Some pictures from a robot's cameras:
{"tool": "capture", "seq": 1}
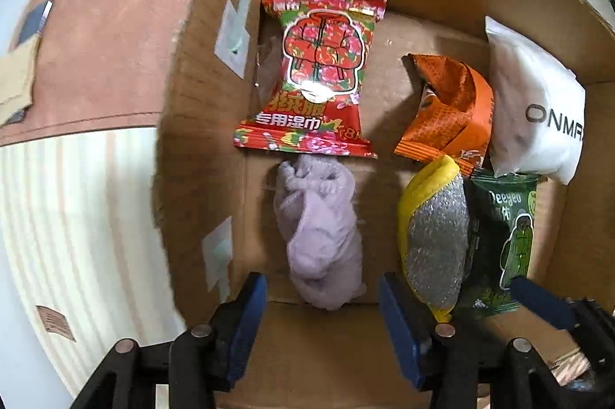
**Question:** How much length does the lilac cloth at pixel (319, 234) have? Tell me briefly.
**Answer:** Looks like 9.4 cm.

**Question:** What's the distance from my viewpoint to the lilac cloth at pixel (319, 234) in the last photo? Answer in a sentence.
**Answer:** The lilac cloth at pixel (319, 234) in the last photo sits about 14.1 cm away.

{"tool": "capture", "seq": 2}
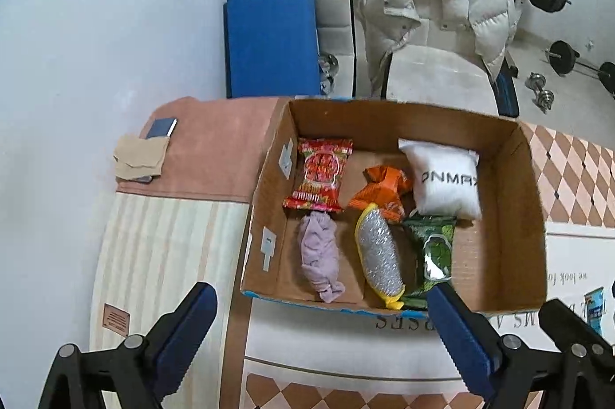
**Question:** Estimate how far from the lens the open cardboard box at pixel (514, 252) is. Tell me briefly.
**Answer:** Estimated at 29.2 cm.

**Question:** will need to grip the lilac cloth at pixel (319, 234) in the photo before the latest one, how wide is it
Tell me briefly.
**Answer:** Best guess: 4.4 cm.

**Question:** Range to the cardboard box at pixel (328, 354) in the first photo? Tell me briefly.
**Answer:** 15.3 cm, roughly.

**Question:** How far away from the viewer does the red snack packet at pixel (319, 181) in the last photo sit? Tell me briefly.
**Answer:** Approximately 35.7 cm.

